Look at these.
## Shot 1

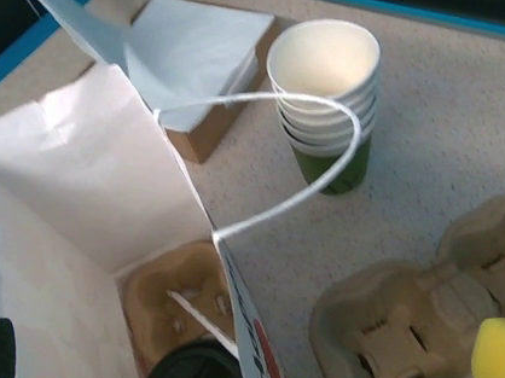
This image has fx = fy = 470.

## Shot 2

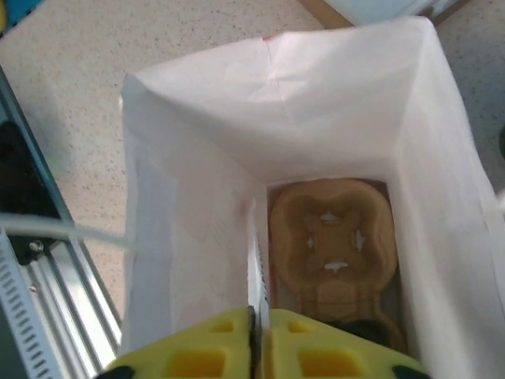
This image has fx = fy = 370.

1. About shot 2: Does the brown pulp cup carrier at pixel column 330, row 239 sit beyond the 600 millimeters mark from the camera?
Nope.
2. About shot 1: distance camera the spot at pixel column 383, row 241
The spot at pixel column 383, row 241 lies at roughly 463 millimeters from the camera.
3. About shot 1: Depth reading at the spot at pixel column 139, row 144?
Seen from the camera, the spot at pixel column 139, row 144 lies at a depth of 324 millimeters.
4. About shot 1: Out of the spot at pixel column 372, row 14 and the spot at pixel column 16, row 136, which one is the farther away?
As for the spot at pixel column 372, row 14 and the spot at pixel column 16, row 136, the farther away is the spot at pixel column 372, row 14.
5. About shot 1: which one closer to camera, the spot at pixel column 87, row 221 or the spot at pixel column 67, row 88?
Comparing the spot at pixel column 87, row 221 and the spot at pixel column 67, row 88, the smaller distance from the camera belongs to the spot at pixel column 67, row 88.
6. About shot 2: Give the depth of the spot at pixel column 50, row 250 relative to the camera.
The spot at pixel column 50, row 250 has a depth from the camera of 449 millimeters.
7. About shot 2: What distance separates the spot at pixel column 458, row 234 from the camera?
Seen from the camera, the spot at pixel column 458, row 234 lies at a depth of 131 millimeters.
